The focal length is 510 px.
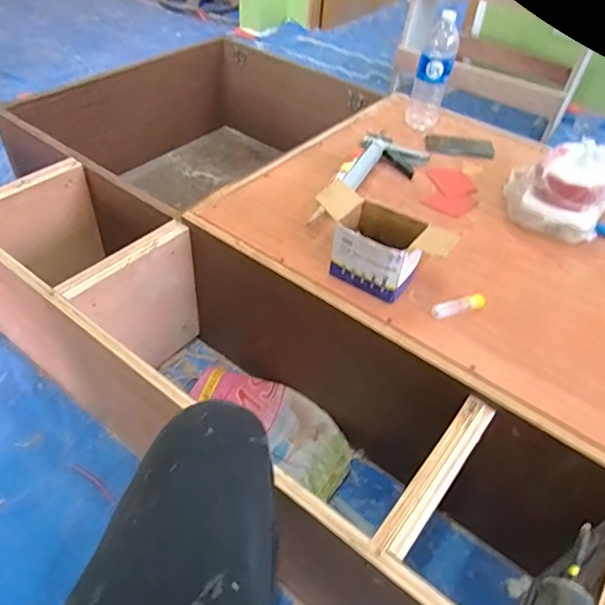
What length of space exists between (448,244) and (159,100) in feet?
3.704

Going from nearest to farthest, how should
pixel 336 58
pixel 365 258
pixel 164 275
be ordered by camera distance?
pixel 365 258, pixel 164 275, pixel 336 58

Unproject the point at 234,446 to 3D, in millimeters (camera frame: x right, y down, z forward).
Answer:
(-65, 137, 485)

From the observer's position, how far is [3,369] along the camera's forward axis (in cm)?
108.2

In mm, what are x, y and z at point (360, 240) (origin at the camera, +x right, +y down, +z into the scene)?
(89, -94, 787)

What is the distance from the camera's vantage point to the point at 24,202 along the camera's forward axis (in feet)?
3.319

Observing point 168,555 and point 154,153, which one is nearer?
point 168,555

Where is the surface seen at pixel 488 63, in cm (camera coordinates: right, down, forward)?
(75.2, -96.7, 210.7)

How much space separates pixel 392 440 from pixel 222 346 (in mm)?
392

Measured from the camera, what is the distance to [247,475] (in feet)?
1.571

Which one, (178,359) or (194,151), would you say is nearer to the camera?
(178,359)

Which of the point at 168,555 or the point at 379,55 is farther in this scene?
the point at 379,55

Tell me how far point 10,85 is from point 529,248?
199.4 cm

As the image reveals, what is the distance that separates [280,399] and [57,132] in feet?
3.199

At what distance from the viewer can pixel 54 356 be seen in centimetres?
103.1

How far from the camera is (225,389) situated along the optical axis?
1.043 m

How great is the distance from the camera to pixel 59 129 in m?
1.384

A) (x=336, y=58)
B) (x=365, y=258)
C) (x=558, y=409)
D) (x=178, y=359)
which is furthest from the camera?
(x=336, y=58)

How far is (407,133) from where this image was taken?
4.066 feet

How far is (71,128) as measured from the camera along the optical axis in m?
1.411

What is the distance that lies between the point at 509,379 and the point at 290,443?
439mm

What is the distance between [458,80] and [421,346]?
1788 mm

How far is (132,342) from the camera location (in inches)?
39.17
